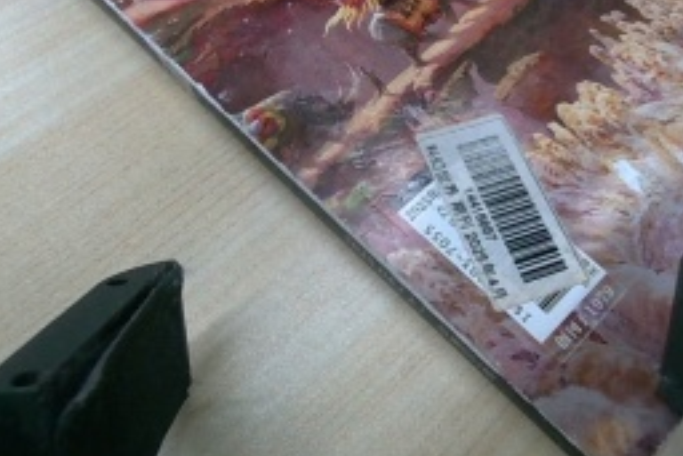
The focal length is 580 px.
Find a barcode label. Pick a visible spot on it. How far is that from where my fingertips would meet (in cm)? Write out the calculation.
Where the fingertips would meet: pixel (428, 284), depth ≈ 11.4 cm
Barcode label: pixel (518, 244), depth ≈ 10.9 cm
Forward = object depth − fingertip depth = 10.9 − 11.4 = -0.5 cm
Right of the fingertips ≈ 1.7 cm
Down from the fingertips ≈ -0.8 cm
Straight-line distance = √(forward² + right² + down²) = √((-0.5)² + 1.7² + (-0.8)²) = 1.9 cm
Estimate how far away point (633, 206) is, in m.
0.113
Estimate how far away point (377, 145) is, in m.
0.117
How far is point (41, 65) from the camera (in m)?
0.132
